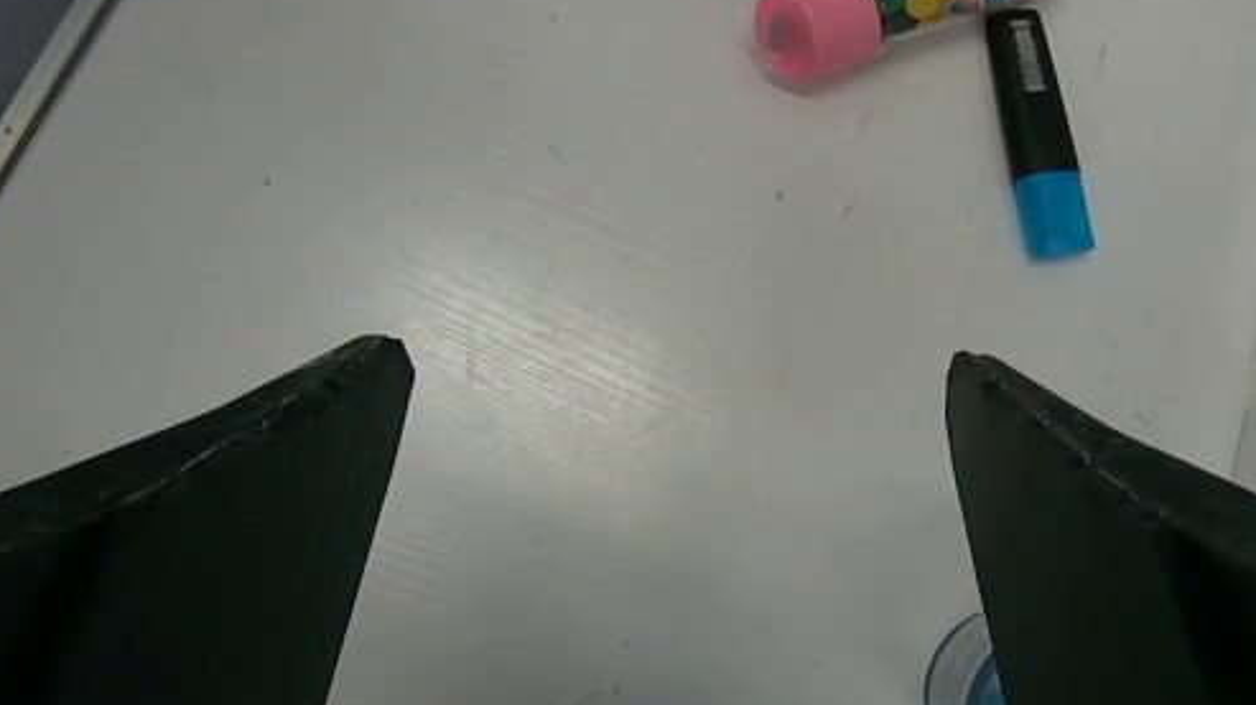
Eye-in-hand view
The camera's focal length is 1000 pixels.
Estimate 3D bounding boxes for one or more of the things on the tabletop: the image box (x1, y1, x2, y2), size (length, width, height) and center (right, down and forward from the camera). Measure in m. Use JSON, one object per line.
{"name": "black and blue marker", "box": [983, 10, 1095, 260], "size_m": [0.104, 0.026, 0.016], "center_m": [0.162, -0.087, 0.387]}

